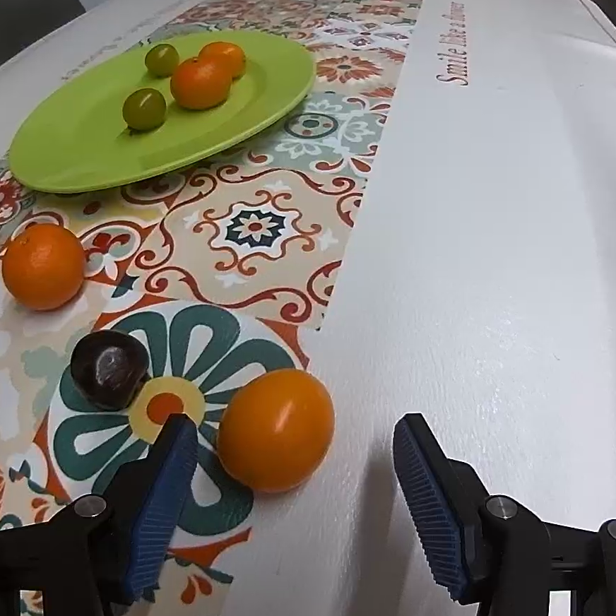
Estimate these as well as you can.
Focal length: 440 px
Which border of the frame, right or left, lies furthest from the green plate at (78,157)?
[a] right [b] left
a
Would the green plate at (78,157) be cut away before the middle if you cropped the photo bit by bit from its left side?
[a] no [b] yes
b
